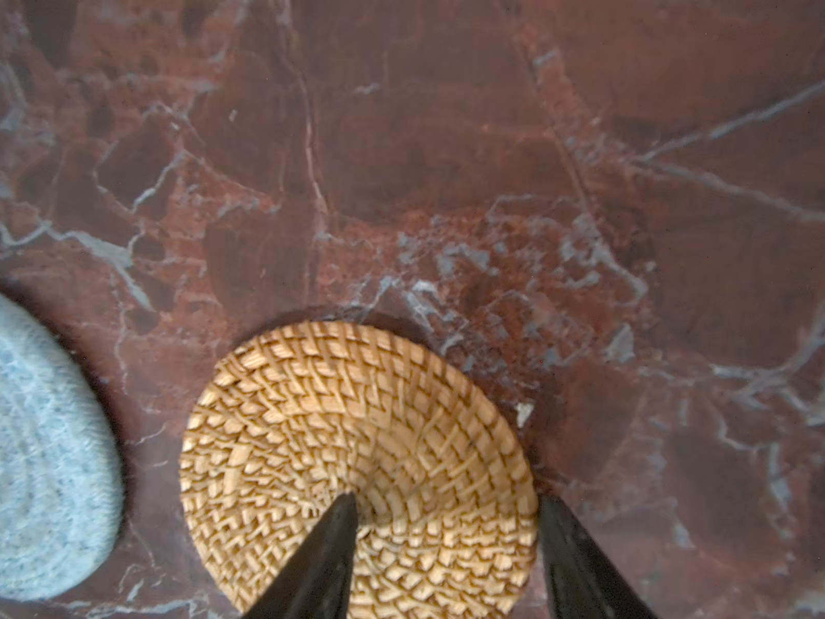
**Question:** Are my fingertips within 8cm of the rattan coaster located at [330, 409]?
a) Yes b) No
**Answer:** a

**Question:** How far does the hand need to go straight ahead to be even with the grey-blue coaster located at [41, 467] (cm)? Roughly is fine.
**Answer:** 2cm.

**Question:** The grey-blue coaster located at [41, 467] sideways from the fingers: how far?
a) 13cm to the right b) 13cm to the left
**Answer:** b

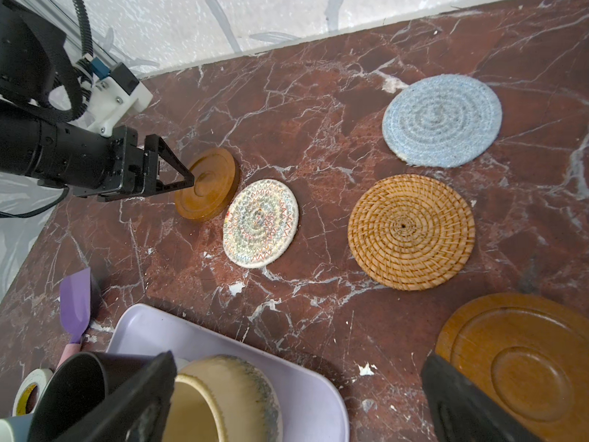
**Question:** Are my fingertips within 9cm of the rattan coaster located at [411, 223]?
a) Yes b) No
**Answer:** b

**Question:** How far does the hand need to go straight ahead to be even with the tray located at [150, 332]?
a) 10cm b) 16cm
**Answer:** b

**Question:** The grey-blue coaster located at [442, 118] sideways from the fingers: how far?
a) 15cm to the left b) 15cm to the right
**Answer:** b

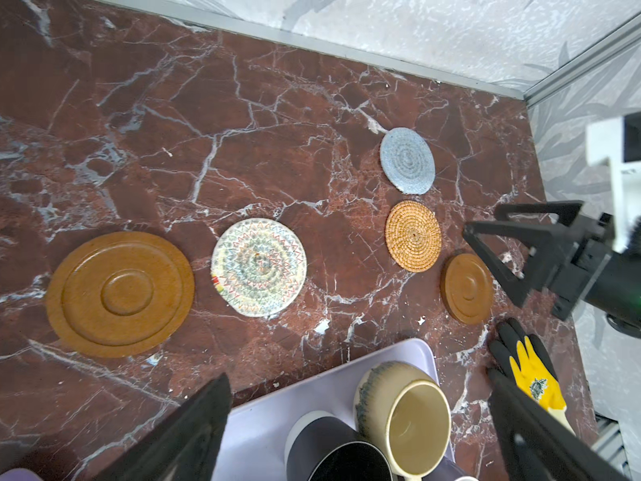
**Question:** Are my fingertips within 38cm of the black mug located at [327, 449]?
a) Yes b) No
**Answer:** a

**Question:** How far does the hand need to go straight ahead to be even with the tray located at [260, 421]?
a) 4cm b) 12cm c) 20cm d) 7cm
**Answer:** b

**Question:** The tray sideways from the fingers: how far?
a) 11cm to the right b) 11cm to the left
**Answer:** b

